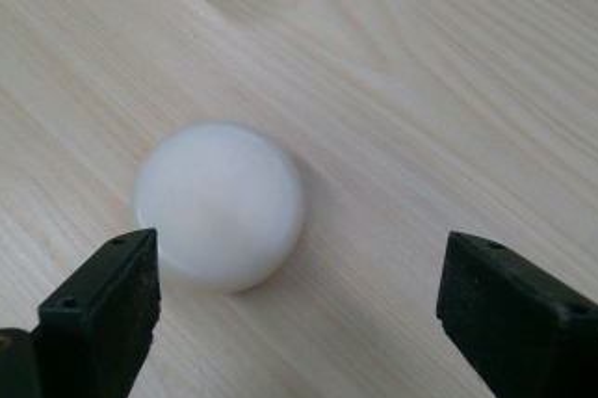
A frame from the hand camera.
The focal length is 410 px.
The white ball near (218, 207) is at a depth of 14 cm.
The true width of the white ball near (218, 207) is 6 cm.
